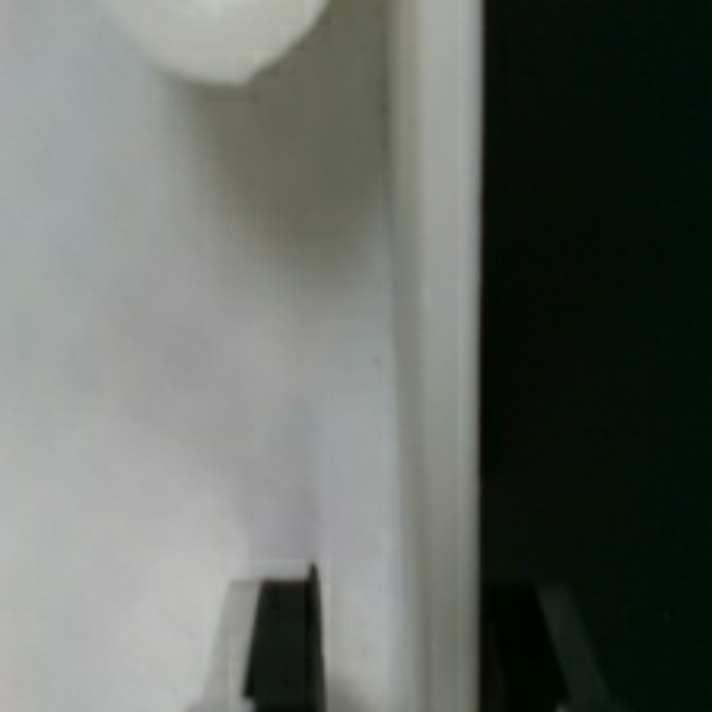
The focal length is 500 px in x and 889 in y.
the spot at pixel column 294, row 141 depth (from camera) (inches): 3
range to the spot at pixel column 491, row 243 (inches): 3
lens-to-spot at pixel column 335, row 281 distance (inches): 3
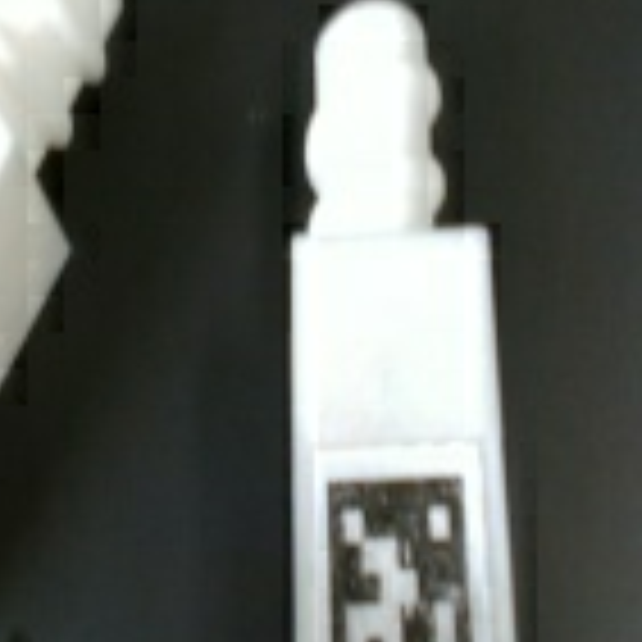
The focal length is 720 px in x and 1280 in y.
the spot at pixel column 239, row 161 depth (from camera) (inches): 6
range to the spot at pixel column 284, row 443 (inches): 5
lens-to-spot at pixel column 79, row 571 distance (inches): 5
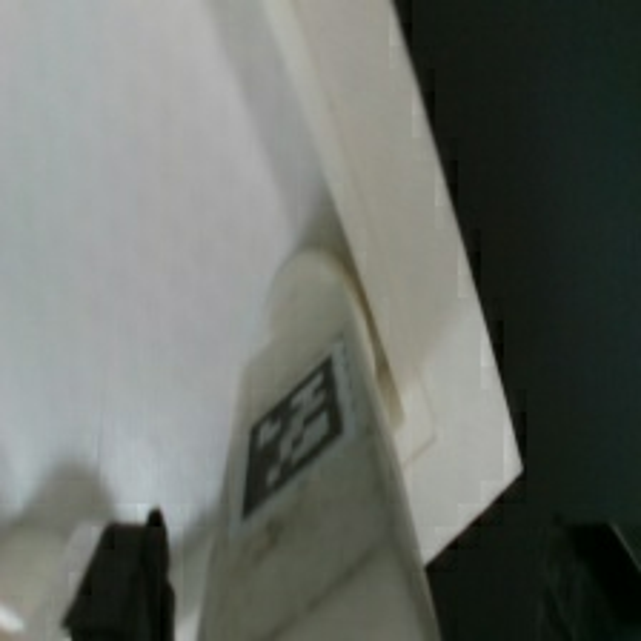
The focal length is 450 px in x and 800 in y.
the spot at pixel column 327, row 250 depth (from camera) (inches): 6
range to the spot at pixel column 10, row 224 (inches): 6
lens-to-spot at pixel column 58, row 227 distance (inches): 6
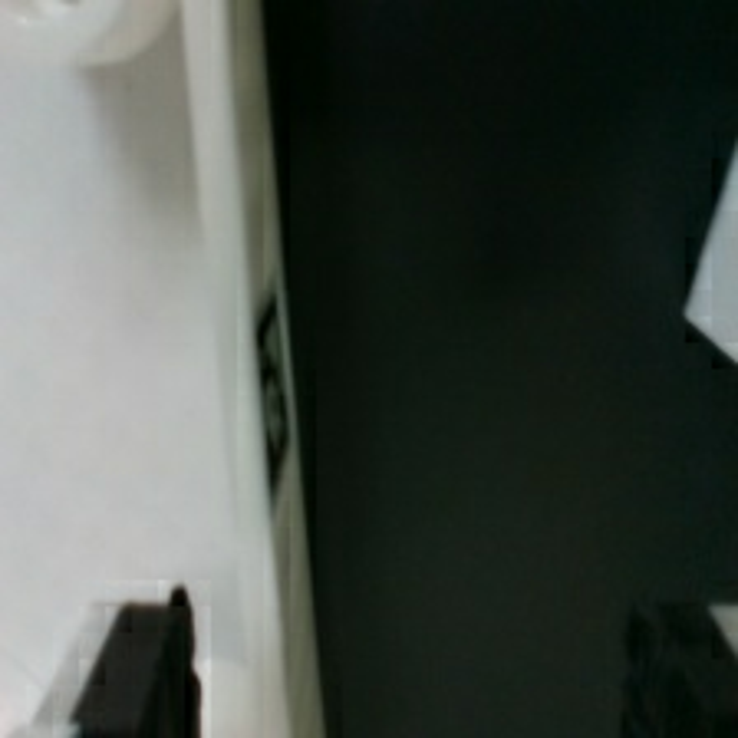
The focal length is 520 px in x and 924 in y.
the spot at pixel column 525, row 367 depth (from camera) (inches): 5
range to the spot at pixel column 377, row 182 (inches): 5
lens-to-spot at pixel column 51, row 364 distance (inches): 5
